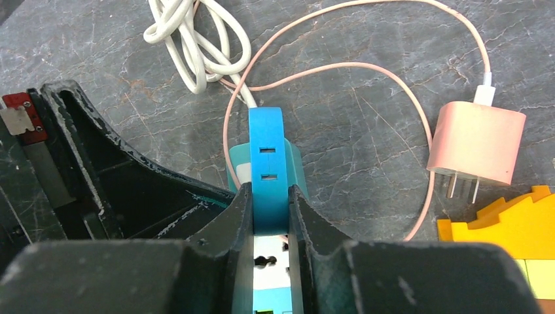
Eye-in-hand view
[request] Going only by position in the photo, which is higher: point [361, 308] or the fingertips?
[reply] the fingertips
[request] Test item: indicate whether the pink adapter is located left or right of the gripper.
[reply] right
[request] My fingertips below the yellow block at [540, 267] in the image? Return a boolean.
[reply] false
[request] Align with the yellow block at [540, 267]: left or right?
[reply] right
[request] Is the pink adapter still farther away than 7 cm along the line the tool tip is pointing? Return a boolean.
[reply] false
